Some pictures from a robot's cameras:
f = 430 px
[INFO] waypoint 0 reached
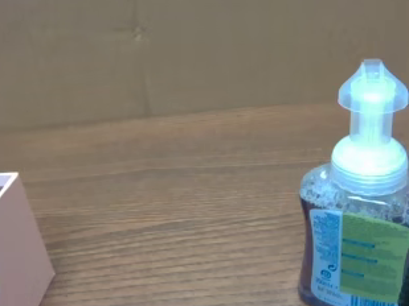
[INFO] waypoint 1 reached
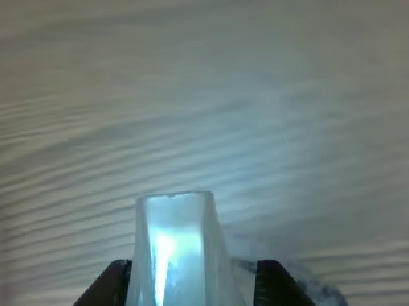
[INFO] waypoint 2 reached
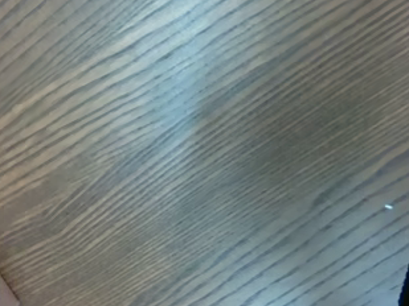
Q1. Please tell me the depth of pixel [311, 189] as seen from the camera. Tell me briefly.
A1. 293 mm, roughly.

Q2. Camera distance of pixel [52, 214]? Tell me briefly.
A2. It's about 312 mm away.

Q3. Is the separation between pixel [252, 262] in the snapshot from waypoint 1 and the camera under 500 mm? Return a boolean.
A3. True

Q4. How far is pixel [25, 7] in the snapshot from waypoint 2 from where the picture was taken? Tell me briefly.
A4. 281 mm from the camera.

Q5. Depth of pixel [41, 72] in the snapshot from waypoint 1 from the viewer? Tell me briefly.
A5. About 351 mm.

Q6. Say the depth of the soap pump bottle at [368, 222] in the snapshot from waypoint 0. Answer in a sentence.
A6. The camera is 248 mm from the soap pump bottle at [368, 222] in the snapshot from waypoint 0.

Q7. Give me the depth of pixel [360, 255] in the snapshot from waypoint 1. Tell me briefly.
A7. Roughly 305 mm from the viewpoint.

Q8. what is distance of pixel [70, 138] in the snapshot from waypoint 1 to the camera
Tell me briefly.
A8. It's 340 mm away.

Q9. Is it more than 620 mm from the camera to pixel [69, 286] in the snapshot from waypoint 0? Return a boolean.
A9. False

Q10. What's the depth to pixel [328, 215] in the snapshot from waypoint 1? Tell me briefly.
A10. Maybe 311 mm.

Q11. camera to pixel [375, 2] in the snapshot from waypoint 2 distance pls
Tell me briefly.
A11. About 265 mm from the camera.

